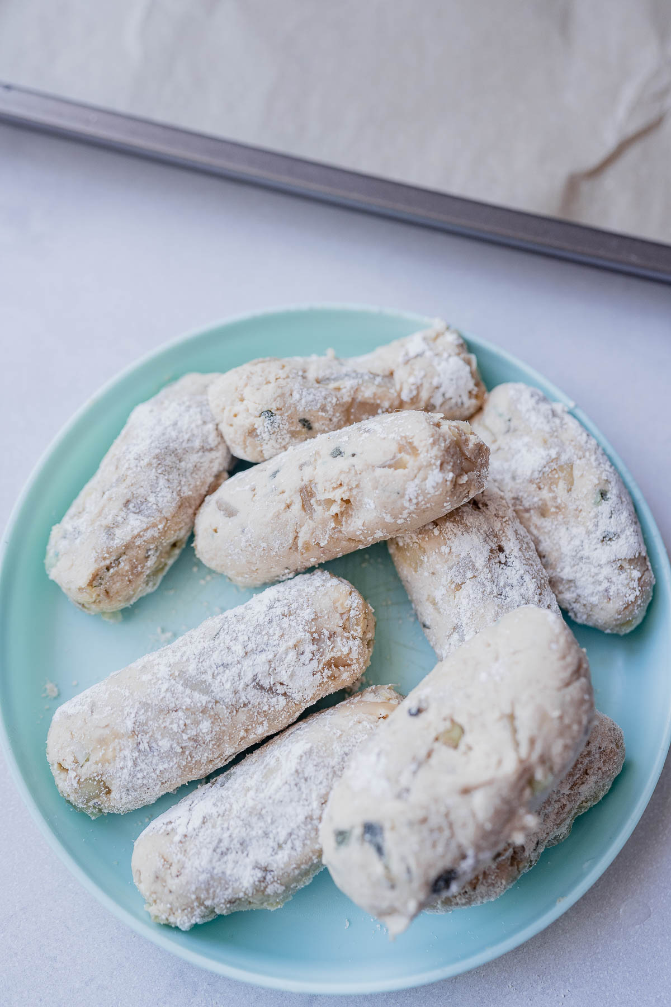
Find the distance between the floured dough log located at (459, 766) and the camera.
Somewhere near 254mm.
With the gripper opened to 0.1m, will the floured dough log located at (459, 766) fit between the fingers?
Yes
